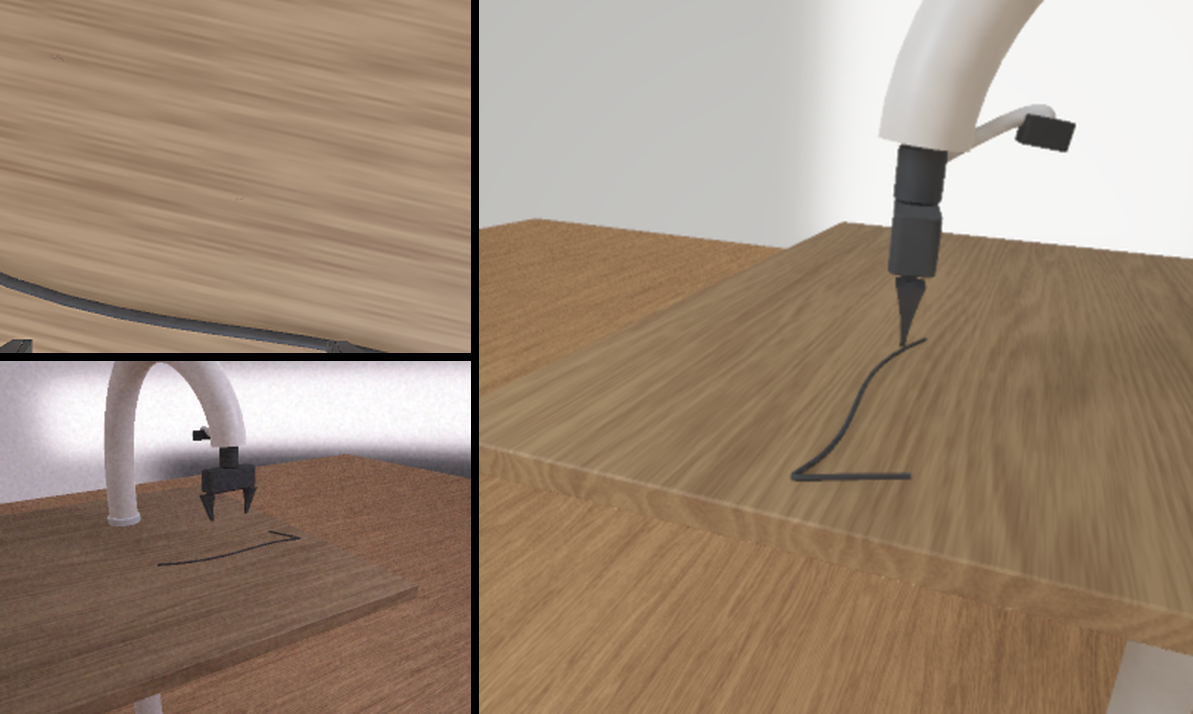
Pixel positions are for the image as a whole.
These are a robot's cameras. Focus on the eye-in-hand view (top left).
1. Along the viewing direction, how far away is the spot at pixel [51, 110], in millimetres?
234 mm
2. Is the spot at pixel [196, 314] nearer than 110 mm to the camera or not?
no
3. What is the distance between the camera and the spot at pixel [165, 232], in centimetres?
25.1 cm
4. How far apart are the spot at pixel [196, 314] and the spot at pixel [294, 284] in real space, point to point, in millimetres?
48 mm
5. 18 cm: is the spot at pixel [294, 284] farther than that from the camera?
yes
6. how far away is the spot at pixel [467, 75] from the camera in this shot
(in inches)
9.5 in
